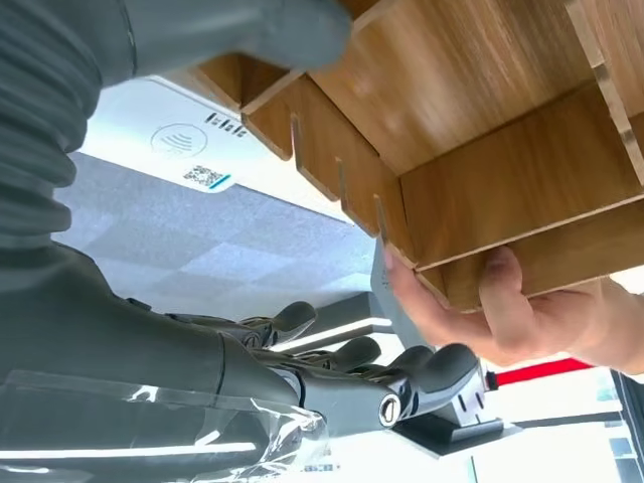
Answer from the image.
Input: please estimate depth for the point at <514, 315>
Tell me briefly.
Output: 19.4 cm.
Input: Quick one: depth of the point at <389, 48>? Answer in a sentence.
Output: It's about 18.0 cm away.
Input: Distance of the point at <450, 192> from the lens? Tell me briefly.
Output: 21.8 cm or so.
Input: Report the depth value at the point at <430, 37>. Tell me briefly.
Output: Roughly 17.3 cm.
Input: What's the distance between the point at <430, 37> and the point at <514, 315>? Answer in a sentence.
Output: It comes to 12.8 cm.
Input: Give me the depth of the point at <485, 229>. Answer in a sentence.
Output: I'd estimate 20.0 cm.
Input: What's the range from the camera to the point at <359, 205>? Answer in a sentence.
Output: It's 20.0 cm away.
